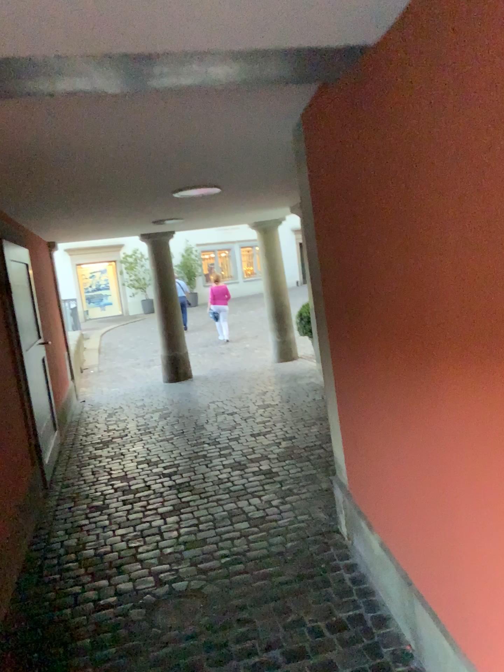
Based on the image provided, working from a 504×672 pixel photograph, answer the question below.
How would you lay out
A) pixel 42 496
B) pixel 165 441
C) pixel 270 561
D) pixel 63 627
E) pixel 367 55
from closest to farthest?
1. pixel 367 55
2. pixel 63 627
3. pixel 270 561
4. pixel 42 496
5. pixel 165 441

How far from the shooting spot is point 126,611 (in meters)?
2.41

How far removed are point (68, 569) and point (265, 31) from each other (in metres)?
2.63

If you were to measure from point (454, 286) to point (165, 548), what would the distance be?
2.26 meters

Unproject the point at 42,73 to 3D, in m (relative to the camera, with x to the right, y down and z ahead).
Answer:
(-0.57, -0.70, 1.52)

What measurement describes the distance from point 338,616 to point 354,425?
0.75 metres

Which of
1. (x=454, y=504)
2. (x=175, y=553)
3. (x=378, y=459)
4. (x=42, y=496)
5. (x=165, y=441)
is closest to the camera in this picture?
(x=454, y=504)

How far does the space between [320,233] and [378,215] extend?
28.6 inches

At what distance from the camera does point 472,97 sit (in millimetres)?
1090

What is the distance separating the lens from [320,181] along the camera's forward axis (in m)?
2.28

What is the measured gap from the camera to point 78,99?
73.6 inches

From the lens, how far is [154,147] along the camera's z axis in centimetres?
275

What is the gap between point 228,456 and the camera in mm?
4320

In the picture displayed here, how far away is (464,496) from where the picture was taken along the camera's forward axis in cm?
140

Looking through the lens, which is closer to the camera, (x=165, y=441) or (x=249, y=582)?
(x=249, y=582)

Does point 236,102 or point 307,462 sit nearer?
point 236,102

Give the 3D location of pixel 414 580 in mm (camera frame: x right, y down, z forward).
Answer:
(542, 832, 1840)

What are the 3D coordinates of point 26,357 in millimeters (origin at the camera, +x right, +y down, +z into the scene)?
(-1685, 213, 4172)

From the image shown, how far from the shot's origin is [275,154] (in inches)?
127

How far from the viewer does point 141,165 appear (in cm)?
316

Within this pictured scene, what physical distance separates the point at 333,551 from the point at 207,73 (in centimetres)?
218

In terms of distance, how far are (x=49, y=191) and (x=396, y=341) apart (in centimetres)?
281

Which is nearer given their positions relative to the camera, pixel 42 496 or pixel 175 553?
pixel 175 553
